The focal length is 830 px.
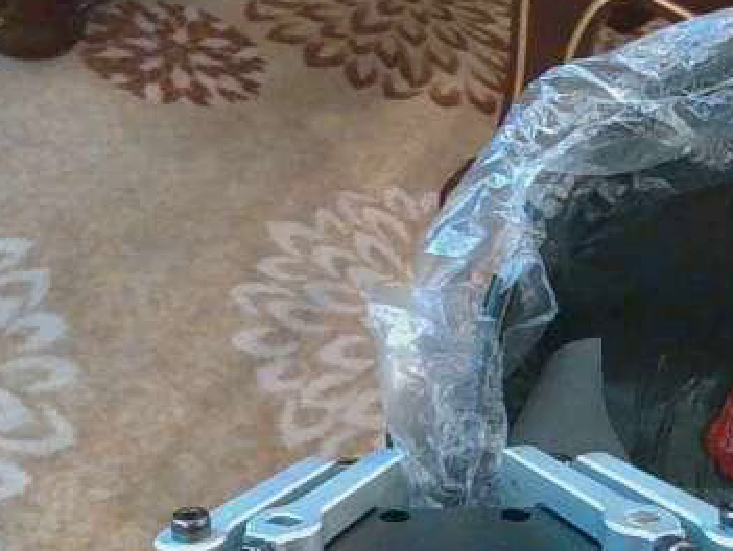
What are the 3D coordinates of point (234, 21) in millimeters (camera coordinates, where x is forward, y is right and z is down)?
(1069, -169, -330)

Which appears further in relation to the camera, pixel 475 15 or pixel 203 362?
pixel 475 15

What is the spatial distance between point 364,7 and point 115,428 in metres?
0.779

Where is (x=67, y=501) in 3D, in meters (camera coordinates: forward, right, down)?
(0.583, -0.206, 0.157)

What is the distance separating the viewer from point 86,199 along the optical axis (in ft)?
2.572

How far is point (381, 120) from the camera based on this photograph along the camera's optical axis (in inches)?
39.57

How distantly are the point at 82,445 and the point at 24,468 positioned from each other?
0.042 metres

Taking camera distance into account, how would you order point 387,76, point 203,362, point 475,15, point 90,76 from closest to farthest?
point 203,362 < point 90,76 < point 387,76 < point 475,15

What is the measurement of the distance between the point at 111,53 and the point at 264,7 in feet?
0.817

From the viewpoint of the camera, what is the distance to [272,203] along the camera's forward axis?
2.783ft

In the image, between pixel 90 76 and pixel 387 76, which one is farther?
pixel 387 76

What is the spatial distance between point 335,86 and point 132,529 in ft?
2.040

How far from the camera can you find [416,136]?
3.279 ft

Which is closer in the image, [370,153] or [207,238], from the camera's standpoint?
[207,238]

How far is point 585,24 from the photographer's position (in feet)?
2.345

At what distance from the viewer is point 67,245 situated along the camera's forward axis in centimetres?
74.0

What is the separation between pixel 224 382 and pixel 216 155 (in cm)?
29.3

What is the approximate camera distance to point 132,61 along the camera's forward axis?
95.4 centimetres

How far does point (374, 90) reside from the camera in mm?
1045

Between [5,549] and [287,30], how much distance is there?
750 mm

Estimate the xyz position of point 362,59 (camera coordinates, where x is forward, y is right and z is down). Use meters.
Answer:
(1.089, -0.004, -0.287)

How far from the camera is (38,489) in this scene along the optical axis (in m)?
0.583

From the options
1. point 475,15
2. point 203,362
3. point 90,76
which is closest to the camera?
point 203,362
